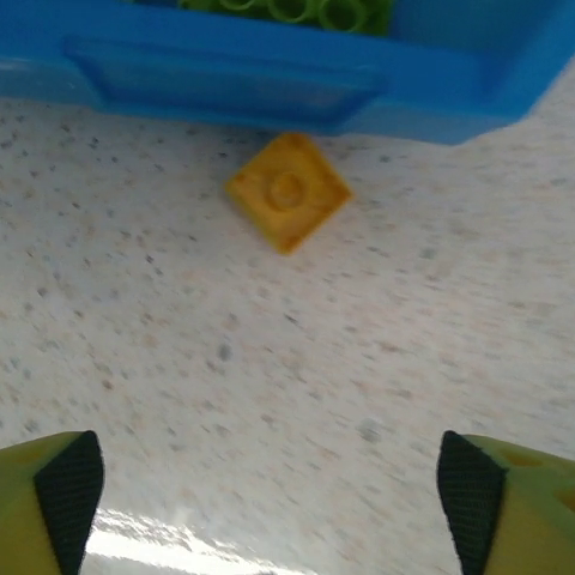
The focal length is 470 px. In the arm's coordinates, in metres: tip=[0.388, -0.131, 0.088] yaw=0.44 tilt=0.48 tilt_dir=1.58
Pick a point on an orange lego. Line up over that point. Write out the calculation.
Orange lego: at (289, 188)
Where the gripper would land: (226, 376)
Offset right in the picture ~ 0.019 m
Offset up in the picture ~ 0.065 m
Picture right, in the arm's axes = (cos(yaw), sin(yaw)) = (cos(0.44), sin(0.44)) = (0.905, 0.426)
Picture up, in the arm's axes = (-sin(yaw), cos(yaw)) = (-0.426, 0.905)
Move = offset right * picture right + offset up * picture up = 0.019 * (0.905, 0.426) + 0.065 * (-0.426, 0.905) = (-0.010, 0.067) m
New position = tip + move = (0.388, -0.131) + (-0.010, 0.067) = (0.378, -0.064) m
Distance to move = sqrt((-0.010)**2 + 0.067**2) = 0.068 m
Lined up to begin with (within 0.02 m)? 0.068 >= 0.02, so no
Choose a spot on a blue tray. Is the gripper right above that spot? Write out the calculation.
Blue tray: at (461, 66)
Where the gripper would land: (226, 376)
Offset right in the picture ~ 0.051 m
Offset up in the picture ~ 0.088 m
Picture right, in the arm's axes = (cos(yaw), sin(yaw)) = (cos(0.44), sin(0.44)) = (0.905, 0.426)
Picture up, in the arm's axes = (-sin(yaw), cos(yaw)) = (-0.426, 0.905)
Move = offset right * picture right + offset up * picture up = 0.051 * (0.905, 0.426) + 0.088 * (-0.426, 0.905) = (0.009, 0.101) m
New position = tip + move = (0.388, -0.131) + (0.009, 0.101) = (0.397, -0.030) m
Distance to move = sqrt(0.009**2 + 0.101**2) = 0.101 m
Lined up (within 0.02 m)? 0.101 >= 0.02, so no
